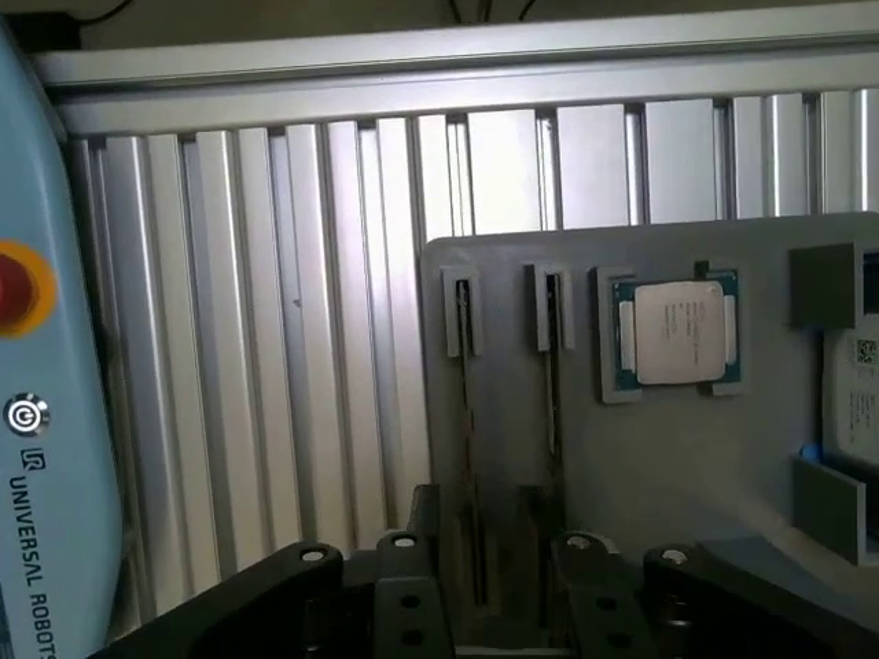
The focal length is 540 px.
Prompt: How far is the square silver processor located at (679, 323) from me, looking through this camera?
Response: 0.223 m

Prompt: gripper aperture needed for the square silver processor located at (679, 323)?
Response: 0.048 m

